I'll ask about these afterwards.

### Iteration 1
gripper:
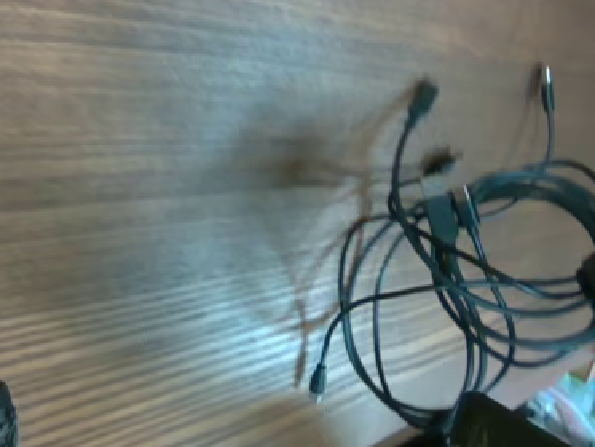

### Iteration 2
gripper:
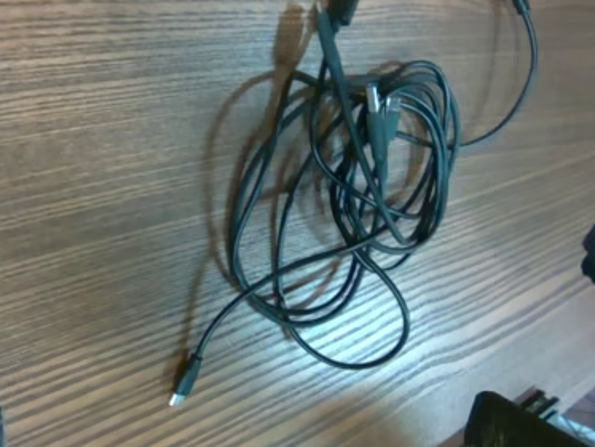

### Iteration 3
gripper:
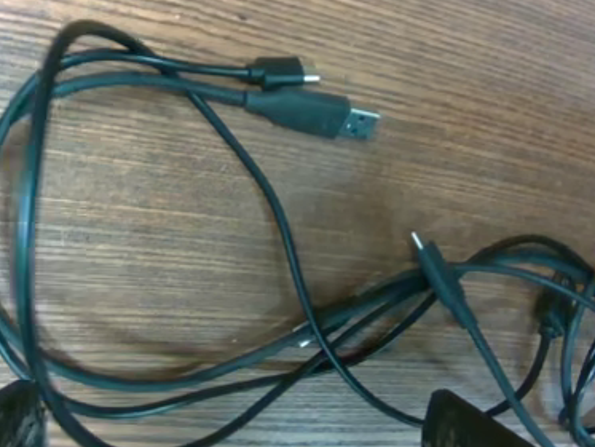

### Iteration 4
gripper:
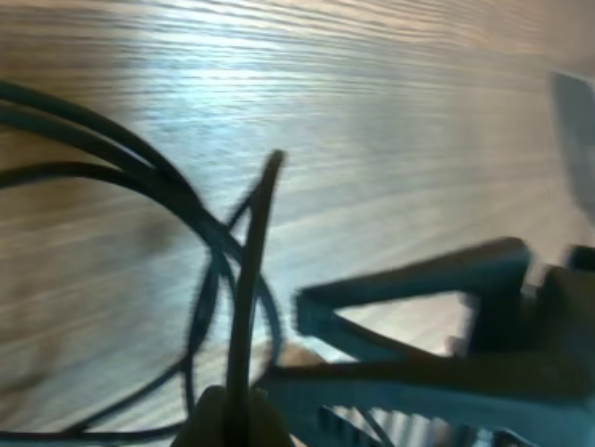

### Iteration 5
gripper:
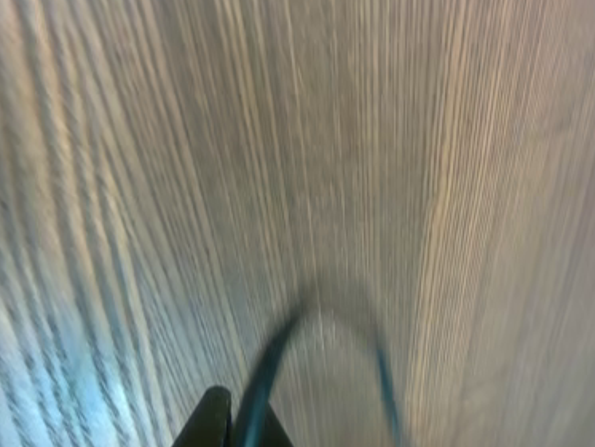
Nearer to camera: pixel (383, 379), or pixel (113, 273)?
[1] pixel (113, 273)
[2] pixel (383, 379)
[1]
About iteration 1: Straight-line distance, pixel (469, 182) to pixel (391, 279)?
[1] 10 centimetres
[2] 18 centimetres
[1]
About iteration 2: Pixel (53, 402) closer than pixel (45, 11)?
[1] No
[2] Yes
[1]
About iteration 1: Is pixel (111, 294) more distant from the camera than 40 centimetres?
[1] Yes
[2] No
[2]
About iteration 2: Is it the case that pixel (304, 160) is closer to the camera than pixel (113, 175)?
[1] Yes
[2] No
[2]
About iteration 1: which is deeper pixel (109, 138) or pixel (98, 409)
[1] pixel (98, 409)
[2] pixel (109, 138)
[1]
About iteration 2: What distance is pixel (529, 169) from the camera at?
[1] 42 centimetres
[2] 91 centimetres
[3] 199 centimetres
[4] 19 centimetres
[1]
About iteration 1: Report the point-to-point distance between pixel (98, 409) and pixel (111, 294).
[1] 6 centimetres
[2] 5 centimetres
[1]
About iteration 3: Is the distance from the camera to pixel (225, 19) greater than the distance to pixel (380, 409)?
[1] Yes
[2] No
[2]
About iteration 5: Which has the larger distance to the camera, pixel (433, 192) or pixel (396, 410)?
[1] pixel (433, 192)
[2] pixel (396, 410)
[2]
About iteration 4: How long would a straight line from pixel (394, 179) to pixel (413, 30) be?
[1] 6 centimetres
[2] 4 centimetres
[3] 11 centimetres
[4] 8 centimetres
[4]
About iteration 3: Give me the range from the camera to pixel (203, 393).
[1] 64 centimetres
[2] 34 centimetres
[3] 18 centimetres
[3]
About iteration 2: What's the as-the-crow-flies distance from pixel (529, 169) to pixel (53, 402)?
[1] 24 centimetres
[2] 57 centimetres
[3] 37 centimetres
[3]
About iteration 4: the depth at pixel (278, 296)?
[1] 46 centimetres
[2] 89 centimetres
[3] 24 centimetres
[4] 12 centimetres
[3]
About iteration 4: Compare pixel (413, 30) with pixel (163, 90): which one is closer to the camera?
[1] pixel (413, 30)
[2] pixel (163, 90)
[2]
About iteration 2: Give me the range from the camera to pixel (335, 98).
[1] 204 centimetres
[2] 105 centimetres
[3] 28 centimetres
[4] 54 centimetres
[3]
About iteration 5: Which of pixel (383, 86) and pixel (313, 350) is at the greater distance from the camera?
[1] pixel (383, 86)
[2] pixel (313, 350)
[2]
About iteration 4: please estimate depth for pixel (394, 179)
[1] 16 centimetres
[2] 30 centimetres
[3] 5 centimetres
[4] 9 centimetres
[2]
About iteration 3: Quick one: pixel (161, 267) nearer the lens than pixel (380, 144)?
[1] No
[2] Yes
[2]
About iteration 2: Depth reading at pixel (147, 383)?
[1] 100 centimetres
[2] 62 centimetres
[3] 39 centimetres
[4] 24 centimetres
[4]
